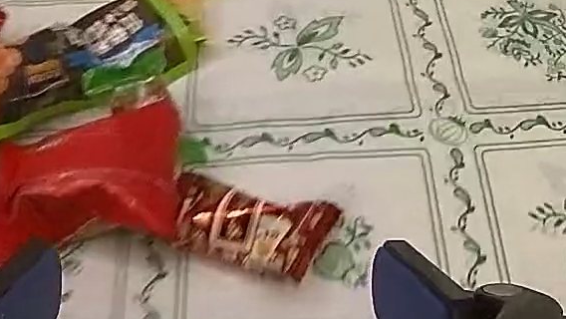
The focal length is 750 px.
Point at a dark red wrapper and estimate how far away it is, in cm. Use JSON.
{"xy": [257, 224], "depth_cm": 21.7}
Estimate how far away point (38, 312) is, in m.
0.113
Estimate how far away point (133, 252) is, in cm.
23.2
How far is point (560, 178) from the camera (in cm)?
23.2
